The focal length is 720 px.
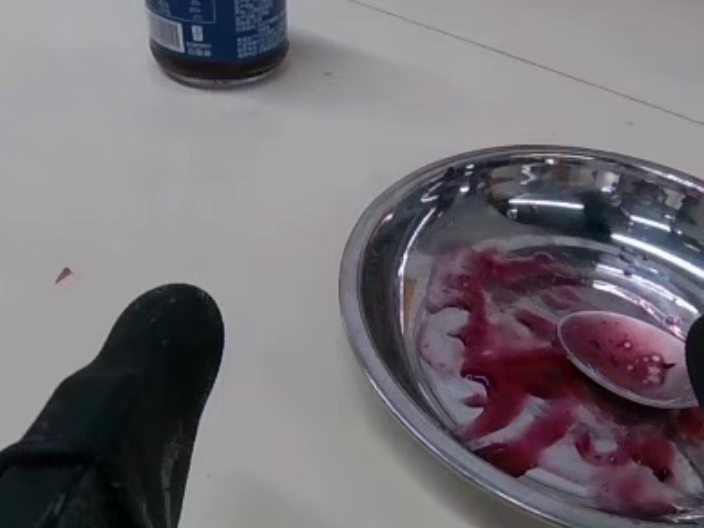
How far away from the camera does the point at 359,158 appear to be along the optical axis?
26.7 centimetres

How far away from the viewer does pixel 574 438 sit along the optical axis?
0.557 feet

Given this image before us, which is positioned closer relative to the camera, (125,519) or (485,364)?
(125,519)

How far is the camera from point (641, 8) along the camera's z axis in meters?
0.403

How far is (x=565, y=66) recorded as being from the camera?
340 mm

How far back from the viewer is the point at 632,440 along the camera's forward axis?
0.558 ft

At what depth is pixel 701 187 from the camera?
0.719 ft

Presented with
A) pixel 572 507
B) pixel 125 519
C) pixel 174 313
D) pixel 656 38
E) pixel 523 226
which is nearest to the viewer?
pixel 125 519

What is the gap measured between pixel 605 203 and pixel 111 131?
180 mm

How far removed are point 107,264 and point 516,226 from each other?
0.418 ft

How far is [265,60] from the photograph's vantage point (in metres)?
0.301

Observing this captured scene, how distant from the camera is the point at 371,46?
1.128ft

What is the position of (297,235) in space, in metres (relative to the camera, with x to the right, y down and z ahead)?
(-0.017, -0.009, 0.230)

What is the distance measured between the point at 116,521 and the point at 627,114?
11.53 inches

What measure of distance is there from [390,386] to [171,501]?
0.080m

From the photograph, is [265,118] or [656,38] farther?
[656,38]

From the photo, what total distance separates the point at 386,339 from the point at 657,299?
8.8 cm

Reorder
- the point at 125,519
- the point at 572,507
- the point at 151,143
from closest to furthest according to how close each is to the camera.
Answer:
the point at 125,519 → the point at 572,507 → the point at 151,143

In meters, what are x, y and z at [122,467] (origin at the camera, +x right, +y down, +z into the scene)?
(-0.022, 0.019, 0.068)

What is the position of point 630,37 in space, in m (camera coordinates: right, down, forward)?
(0.147, -0.120, 0.371)

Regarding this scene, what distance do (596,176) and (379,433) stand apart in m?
0.117

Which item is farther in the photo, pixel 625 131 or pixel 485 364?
pixel 625 131

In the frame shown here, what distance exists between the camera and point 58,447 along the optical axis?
2.60 inches
